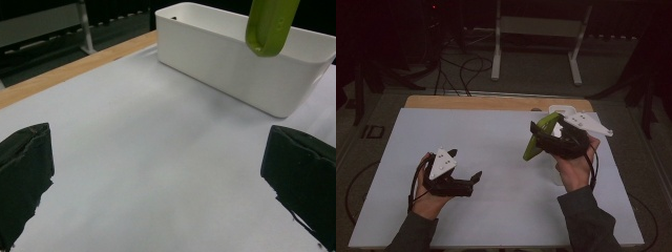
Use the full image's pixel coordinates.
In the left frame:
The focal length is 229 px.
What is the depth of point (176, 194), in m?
0.251
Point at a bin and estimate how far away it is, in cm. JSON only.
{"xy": [240, 68], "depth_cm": 32.9}
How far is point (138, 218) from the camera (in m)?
0.233
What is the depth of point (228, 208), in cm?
23.8
